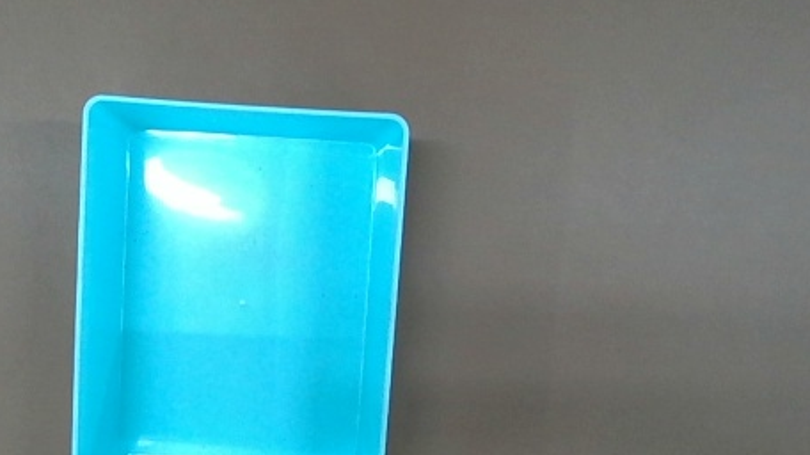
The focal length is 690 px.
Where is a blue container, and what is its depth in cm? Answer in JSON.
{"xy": [240, 271], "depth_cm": 62.0}
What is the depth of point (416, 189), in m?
0.618
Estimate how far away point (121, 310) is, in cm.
61.9
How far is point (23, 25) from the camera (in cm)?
59.4
